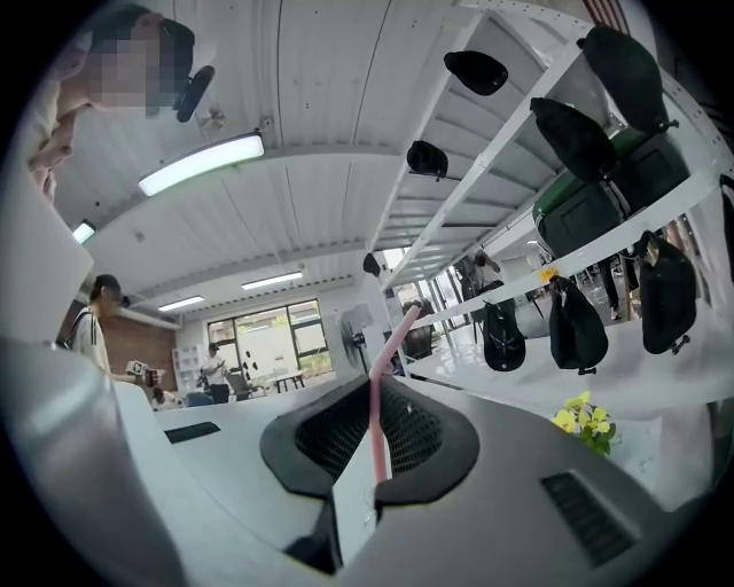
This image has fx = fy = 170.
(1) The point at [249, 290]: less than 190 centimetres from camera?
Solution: no
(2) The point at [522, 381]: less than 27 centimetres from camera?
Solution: no
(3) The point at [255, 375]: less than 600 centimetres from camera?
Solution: yes
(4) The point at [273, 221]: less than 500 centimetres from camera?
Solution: yes
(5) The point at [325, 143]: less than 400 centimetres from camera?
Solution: yes
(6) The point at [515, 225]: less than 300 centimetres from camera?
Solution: no
